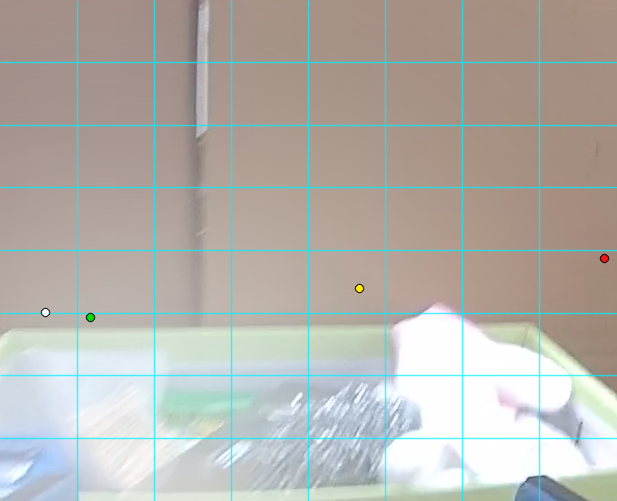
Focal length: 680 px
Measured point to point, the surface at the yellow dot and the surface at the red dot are 0.152m apart.
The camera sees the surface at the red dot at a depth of 0.385m.
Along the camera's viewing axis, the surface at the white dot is 0.331m out.
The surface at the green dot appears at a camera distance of 0.337m.
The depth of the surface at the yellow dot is 0.363m.
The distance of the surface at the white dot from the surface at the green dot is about 0.024m.
